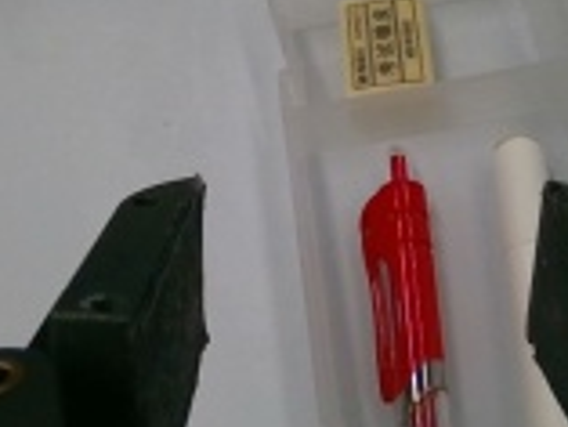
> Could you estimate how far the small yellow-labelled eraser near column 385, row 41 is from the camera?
Maybe 200 millimeters.
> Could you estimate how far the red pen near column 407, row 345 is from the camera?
Maybe 167 millimeters.
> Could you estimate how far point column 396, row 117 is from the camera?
Maybe 204 millimeters.
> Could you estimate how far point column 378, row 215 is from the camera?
Maybe 182 millimeters.
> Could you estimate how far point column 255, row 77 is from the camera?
Maybe 219 millimeters.
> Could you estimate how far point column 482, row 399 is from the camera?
Maybe 170 millimeters.
